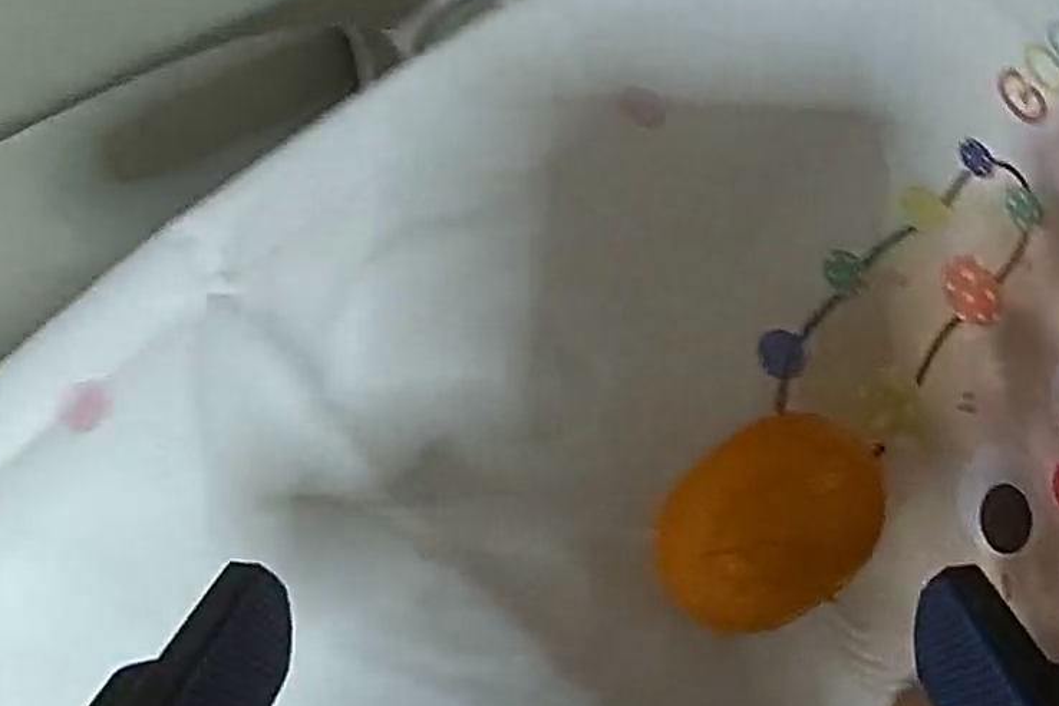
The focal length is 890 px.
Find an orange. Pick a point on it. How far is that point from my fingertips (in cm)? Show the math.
Where the fingertips would meet: pixel (591, 571), depth ≈ 13.1 cm
Orange: pixel (768, 540), depth ≈ 14.8 cm
Forward = object depth - fingertip depth = 14.8 - 13.1 = 1.7 cm
Right of the fingertips ≈ 3.0 cm
Down from the fingertips ≈ 0.0 cm
Straight-line distance = sqrt(forward^2 + right^2 + down^2) = sqrt(1.7^2 + 3.0^2 + 0.0^2) = 3.4 cm
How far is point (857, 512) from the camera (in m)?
0.154
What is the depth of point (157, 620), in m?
0.155
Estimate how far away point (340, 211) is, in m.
0.190
